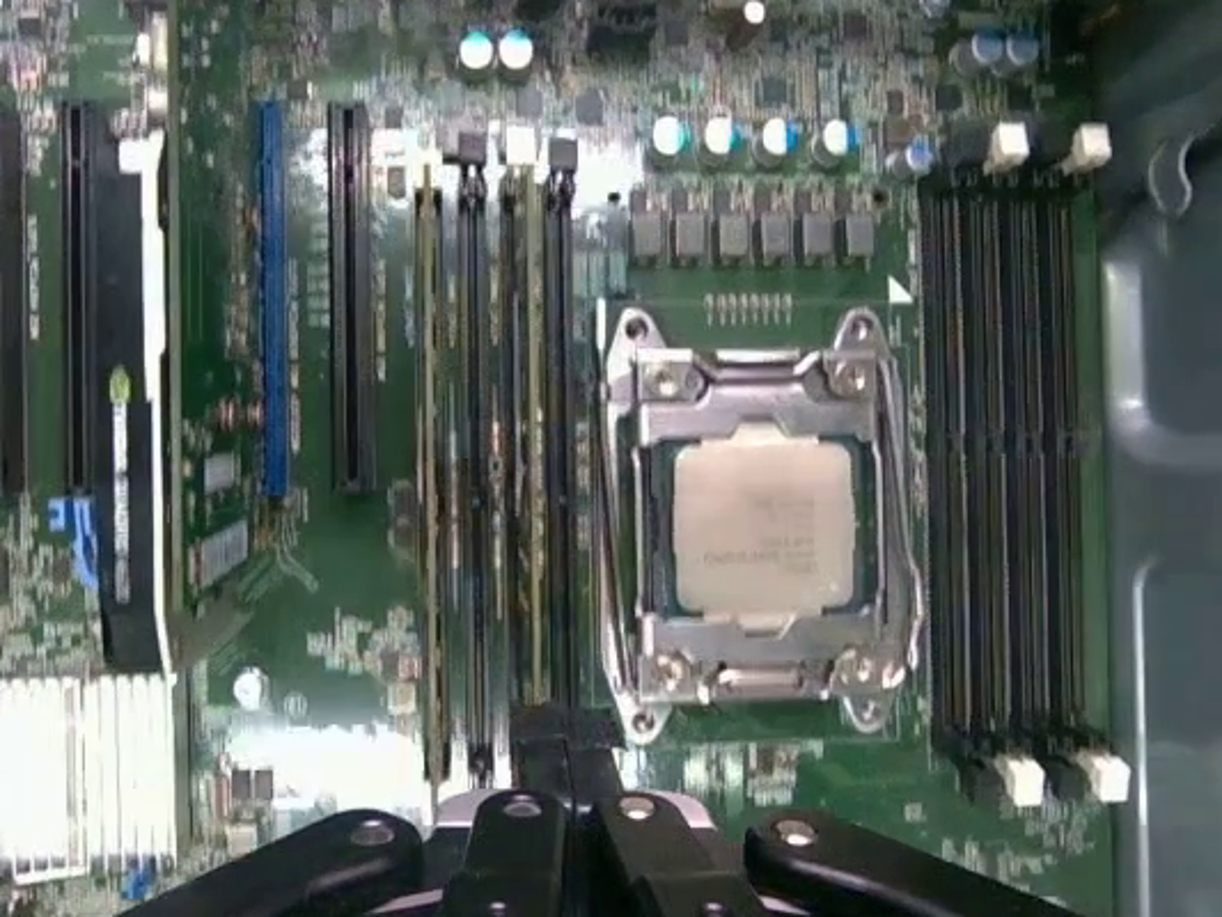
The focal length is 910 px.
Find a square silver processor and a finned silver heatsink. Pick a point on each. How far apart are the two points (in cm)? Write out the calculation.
Square silver processor: pixel (760, 528), depth ≈ 21.3 cm
Finned silver heatsink: pixel (72, 762), depth ≈ 20.1 cm
Difference in the image plane ≈ 16.5 cm
Depth difference = 21.3 − 20.1 = 1.2 cm
Distance = √(difference in the image plane² + depth difference²) = √(16.5² + 1.2²) = 16.5 cm
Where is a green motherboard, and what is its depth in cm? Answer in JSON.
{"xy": [345, 640], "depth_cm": 21.4}
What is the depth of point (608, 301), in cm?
21.9
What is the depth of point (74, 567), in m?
0.211
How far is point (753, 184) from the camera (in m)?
0.222
